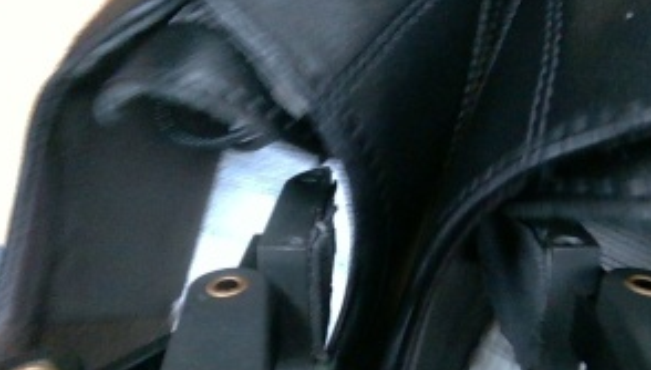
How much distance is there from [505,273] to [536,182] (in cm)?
1.9

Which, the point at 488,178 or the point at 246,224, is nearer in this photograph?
the point at 488,178

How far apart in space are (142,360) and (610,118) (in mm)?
76

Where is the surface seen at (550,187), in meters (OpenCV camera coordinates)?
(0.037, 0.000, 0.077)

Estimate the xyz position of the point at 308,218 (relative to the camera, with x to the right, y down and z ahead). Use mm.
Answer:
(-3, 6, 83)

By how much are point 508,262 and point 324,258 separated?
34mm

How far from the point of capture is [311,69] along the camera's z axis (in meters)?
0.082

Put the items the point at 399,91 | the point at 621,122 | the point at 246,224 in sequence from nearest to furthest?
1. the point at 621,122
2. the point at 399,91
3. the point at 246,224

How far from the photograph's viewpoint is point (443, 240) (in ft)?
0.276

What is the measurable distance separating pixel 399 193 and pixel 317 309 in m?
0.035

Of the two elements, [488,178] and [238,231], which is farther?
[238,231]

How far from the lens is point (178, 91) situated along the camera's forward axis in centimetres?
7.9

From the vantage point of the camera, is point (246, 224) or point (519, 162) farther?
point (246, 224)

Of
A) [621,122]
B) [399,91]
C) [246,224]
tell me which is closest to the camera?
[621,122]

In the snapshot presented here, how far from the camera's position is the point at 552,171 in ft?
0.247

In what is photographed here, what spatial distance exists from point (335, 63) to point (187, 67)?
0.025m

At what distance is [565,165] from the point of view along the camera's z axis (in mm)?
74

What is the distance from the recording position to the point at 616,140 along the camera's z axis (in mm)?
66

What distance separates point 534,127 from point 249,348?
0.055 metres

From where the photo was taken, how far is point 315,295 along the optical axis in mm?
78

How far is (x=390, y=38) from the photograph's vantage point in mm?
92

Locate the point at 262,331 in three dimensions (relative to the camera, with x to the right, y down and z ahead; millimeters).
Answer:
(-8, 19, 63)

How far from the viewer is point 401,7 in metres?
0.095
